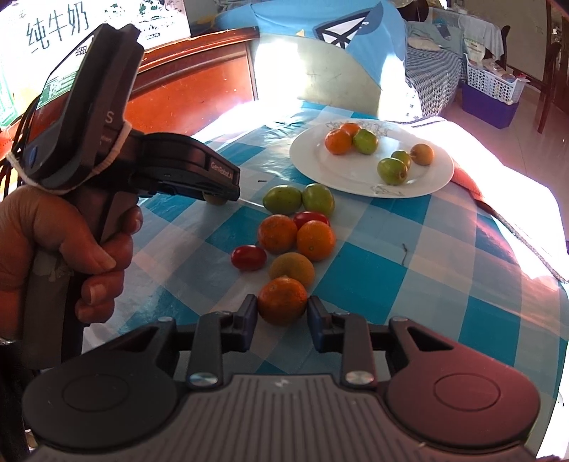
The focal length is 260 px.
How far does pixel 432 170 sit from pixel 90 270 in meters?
0.322

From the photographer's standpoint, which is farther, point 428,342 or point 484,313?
point 484,313

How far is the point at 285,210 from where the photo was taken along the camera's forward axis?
0.238 metres

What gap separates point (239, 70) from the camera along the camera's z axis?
0.460 metres

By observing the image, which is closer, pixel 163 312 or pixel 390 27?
pixel 163 312

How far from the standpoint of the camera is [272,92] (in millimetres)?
518

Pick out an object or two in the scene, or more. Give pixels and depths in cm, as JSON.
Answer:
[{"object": "white plate", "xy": [437, 177], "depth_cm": 24.5}]

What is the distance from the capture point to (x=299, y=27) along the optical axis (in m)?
0.370

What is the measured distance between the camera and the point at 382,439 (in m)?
0.036

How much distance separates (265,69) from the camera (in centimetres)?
48.5

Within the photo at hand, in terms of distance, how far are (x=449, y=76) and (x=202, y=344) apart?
1.342 meters

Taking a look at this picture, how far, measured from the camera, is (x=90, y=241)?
0.104 metres

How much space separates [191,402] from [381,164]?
0.263 meters

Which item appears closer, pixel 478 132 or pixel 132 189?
pixel 132 189

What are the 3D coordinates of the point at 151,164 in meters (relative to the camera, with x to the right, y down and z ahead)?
(-0.065, -0.038, 0.119)

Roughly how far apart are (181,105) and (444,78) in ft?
3.360

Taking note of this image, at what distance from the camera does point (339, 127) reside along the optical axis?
0.356 meters

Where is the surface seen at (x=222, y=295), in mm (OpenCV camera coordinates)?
(-44, 43, 194)
